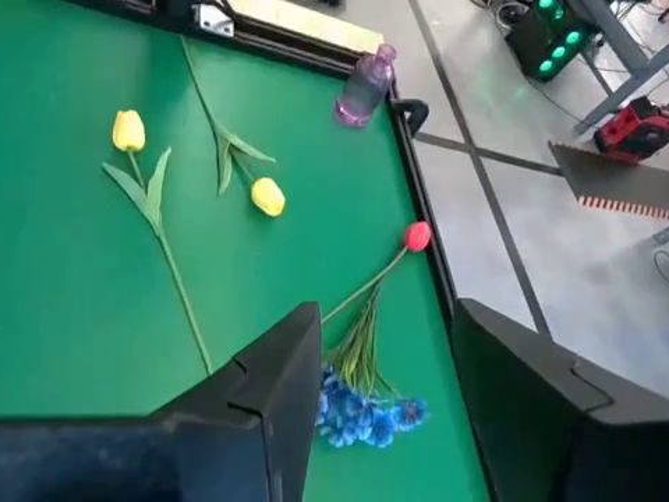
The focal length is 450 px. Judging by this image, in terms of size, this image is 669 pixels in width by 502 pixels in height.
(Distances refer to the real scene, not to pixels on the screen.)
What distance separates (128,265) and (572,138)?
319.6 cm

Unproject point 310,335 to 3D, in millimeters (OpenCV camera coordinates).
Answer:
(-5, 16, 86)

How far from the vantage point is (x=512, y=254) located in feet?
6.934

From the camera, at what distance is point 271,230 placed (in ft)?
1.872

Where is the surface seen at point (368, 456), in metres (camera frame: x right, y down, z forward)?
(0.036, 0.218, 0.480)

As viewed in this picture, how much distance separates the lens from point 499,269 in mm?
2016

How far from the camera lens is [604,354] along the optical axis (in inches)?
80.16

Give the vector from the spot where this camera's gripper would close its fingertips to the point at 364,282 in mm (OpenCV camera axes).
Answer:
(28, 23, 484)

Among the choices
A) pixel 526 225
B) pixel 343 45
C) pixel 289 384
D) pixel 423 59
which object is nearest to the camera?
pixel 289 384

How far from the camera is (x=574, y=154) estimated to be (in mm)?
2907

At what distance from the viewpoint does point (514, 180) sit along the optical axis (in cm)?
245.1

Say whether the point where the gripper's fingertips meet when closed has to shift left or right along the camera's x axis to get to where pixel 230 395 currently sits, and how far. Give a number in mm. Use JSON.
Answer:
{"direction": "left", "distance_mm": 25}

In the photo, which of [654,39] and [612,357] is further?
[654,39]

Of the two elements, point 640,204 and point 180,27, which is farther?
point 640,204

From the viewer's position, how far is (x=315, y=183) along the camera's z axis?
64.5cm

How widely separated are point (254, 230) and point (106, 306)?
18.8 cm

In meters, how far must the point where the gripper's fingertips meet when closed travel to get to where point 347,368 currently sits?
0.382

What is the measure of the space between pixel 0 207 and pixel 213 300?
22.7 cm

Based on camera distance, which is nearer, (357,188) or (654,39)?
(357,188)

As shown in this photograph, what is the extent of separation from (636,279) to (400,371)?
2.475 meters

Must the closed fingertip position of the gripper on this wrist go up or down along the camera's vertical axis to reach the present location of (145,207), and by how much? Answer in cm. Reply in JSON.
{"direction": "up", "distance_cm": 6.7}

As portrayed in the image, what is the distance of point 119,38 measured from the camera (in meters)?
0.626

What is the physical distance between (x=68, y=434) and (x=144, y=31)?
29.48 inches

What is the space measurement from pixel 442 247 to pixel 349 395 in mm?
300

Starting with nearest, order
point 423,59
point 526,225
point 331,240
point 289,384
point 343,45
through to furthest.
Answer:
point 289,384 → point 331,240 → point 343,45 → point 526,225 → point 423,59

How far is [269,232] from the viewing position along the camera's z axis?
1.865 ft

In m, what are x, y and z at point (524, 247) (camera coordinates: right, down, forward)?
(0.920, -0.017, 2.183)
